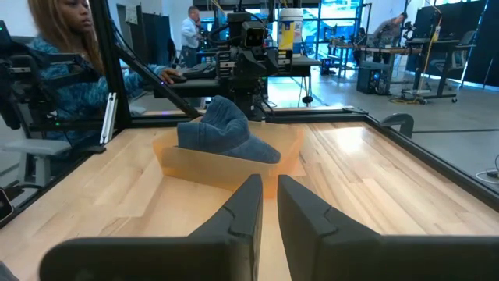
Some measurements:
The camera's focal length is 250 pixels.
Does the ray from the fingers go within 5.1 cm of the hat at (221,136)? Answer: No
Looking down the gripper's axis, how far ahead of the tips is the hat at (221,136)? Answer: Roughly 33.2 cm.
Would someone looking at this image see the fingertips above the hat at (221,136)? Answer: No.
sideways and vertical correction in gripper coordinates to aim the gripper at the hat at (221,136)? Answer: 6.2 cm to the left, 9.4 cm down.
